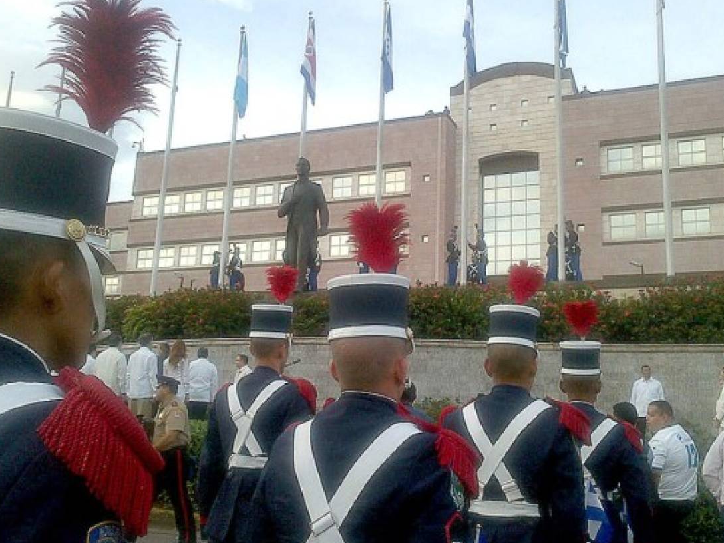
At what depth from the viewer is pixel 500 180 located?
34.7 meters

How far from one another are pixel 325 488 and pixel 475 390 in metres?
13.1

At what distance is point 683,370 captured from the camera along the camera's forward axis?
14271 millimetres

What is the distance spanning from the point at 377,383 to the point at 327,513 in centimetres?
45

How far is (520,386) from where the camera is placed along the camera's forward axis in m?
4.15

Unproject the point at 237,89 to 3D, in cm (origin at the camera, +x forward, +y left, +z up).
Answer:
(2575, 413, 606)

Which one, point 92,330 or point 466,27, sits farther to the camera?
point 466,27

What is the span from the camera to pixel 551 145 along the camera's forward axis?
33053 millimetres

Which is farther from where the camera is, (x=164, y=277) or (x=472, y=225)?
(x=164, y=277)

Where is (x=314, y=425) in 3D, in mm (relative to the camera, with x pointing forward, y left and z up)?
(2634, 162, -524)

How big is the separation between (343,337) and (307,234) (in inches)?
532

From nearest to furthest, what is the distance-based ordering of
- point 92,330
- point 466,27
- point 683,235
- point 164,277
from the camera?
point 92,330
point 466,27
point 683,235
point 164,277

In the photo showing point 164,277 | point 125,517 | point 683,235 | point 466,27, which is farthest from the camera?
point 164,277

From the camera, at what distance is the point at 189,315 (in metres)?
17.7

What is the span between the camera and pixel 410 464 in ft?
7.75

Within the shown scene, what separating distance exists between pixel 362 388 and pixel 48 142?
134 centimetres

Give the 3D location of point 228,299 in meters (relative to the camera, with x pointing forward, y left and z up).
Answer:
(17.90, 3.08, -0.64)

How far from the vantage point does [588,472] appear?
493 centimetres

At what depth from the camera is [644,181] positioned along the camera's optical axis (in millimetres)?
31192

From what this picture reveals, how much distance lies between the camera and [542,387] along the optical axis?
14861mm

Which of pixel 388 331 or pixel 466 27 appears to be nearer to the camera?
pixel 388 331

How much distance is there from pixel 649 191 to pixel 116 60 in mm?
31687

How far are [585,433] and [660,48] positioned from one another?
21051 millimetres
